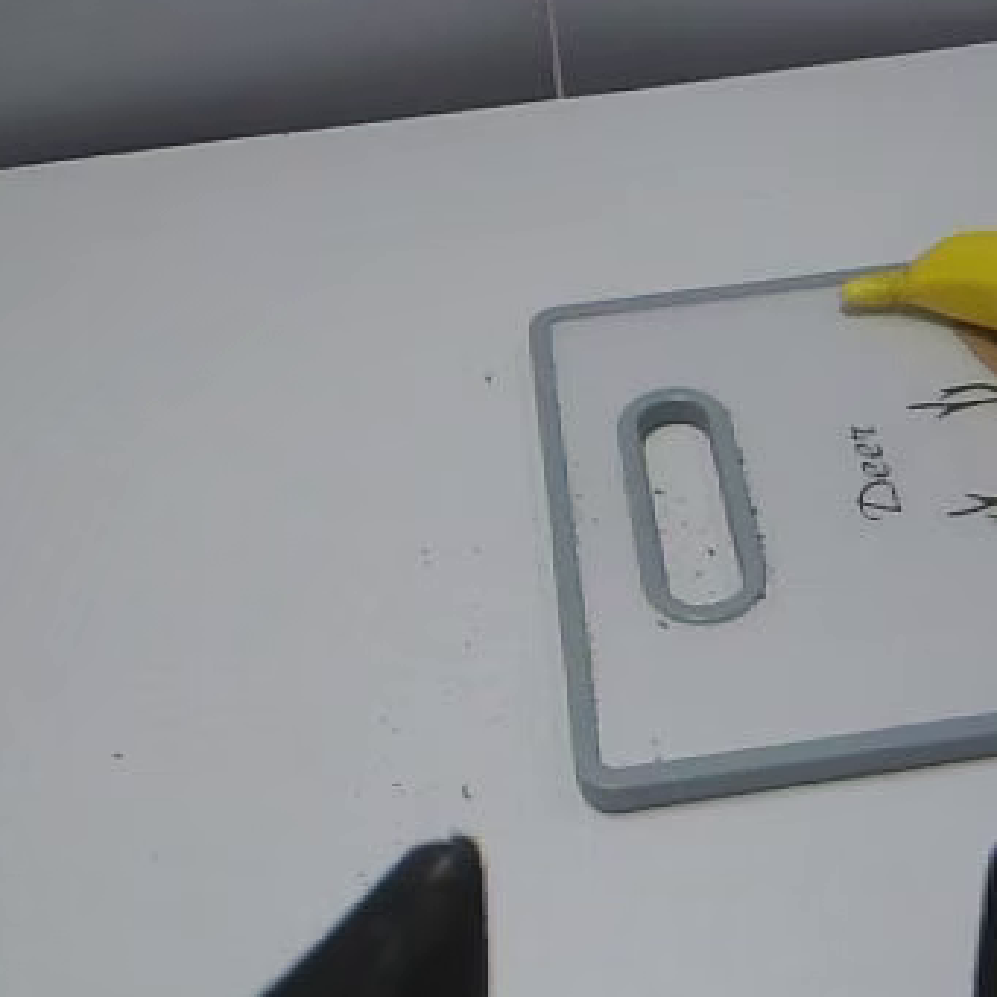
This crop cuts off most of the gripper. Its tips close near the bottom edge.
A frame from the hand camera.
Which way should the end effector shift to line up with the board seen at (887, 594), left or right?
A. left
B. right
B. right
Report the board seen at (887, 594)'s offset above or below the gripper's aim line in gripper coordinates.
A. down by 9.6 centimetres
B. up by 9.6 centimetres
A. down by 9.6 centimetres
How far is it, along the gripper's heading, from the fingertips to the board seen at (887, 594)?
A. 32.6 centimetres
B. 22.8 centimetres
A. 32.6 centimetres
